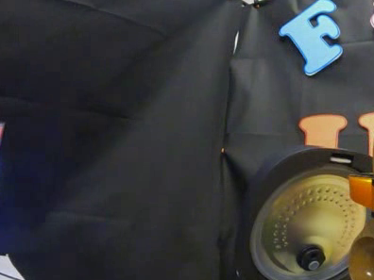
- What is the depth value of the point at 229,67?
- 118 cm
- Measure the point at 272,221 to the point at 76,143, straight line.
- 66 cm
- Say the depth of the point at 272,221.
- 35 cm
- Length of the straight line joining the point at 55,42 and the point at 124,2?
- 29 cm
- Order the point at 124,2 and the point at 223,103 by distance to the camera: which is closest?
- The point at 124,2
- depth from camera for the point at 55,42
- 77 cm
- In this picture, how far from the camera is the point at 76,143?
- 83 cm
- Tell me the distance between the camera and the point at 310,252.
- 35 cm
